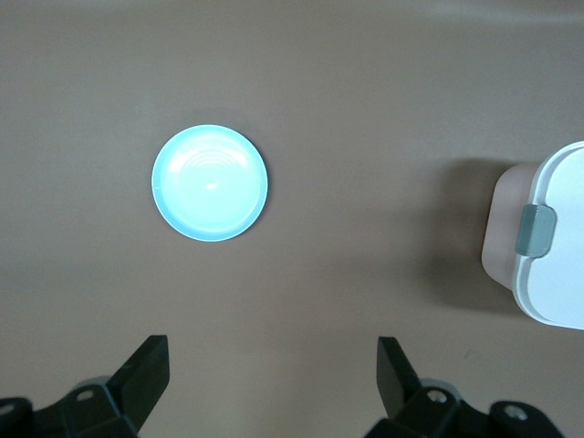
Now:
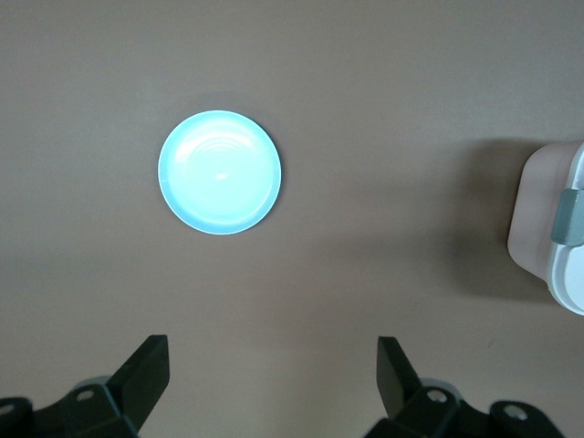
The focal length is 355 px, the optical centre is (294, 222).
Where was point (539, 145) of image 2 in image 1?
[510, 165]
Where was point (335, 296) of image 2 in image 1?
[317, 304]
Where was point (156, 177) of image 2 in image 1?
[150, 186]
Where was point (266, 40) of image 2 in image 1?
[258, 62]
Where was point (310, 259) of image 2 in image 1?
[294, 268]
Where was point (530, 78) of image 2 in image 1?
[500, 104]
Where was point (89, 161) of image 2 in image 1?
[87, 169]
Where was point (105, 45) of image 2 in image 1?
[108, 62]
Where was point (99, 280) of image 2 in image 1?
[91, 283]
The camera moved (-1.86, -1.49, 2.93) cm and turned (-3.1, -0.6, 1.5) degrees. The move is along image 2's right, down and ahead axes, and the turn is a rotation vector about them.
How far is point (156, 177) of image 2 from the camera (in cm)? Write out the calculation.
Same point in image 1: (150, 186)
Lens distortion: small
With the camera's turn undone = (150, 186) rotated by (3.1, 0.6, -1.5) degrees = (152, 170)
Disparity in y = 170 - 177 = -7 px, too small to triangulate
Depth by eye ≈ 55.1 cm
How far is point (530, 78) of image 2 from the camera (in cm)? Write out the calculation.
Same point in image 1: (500, 104)
Lens distortion: small
With the camera's turn undone = (500, 104) rotated by (3.1, 0.6, -1.5) degrees = (506, 76)
Disparity in x = 506 - 530 = -24 px
Pixels from centre = 506 - 294 = 212 px
Depth = (focal length × move right - pixels from centre × move ahead) / disparity = (355 × (-1.86) - 212 × 2.93) / (-24) = (-660.3 - 621.16) / (-24) = -1281.46 / (-24) = 53.4 cm
